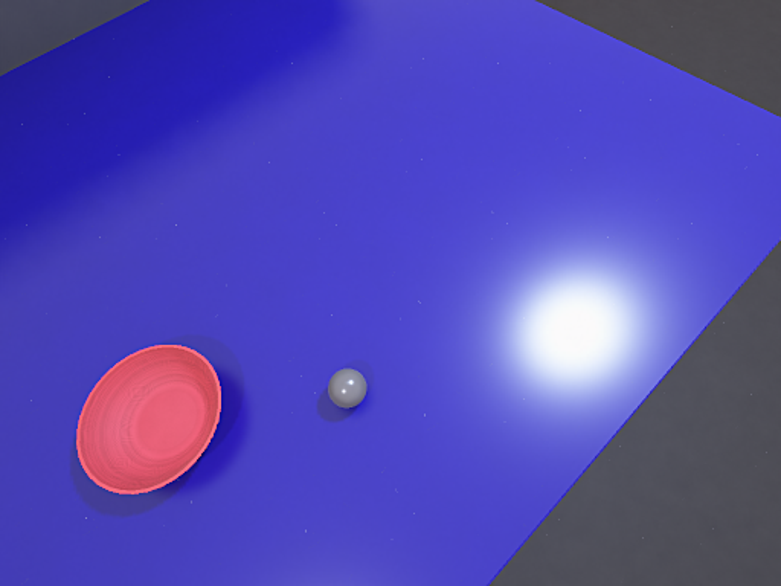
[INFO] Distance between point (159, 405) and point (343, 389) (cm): 21.1 centimeters
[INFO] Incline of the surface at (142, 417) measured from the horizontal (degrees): 2 deg
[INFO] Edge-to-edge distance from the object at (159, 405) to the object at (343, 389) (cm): 10.5 centimeters
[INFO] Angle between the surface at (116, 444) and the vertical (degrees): 50 deg
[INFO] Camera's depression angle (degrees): 63 deg
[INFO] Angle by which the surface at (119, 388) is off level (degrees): 52 deg
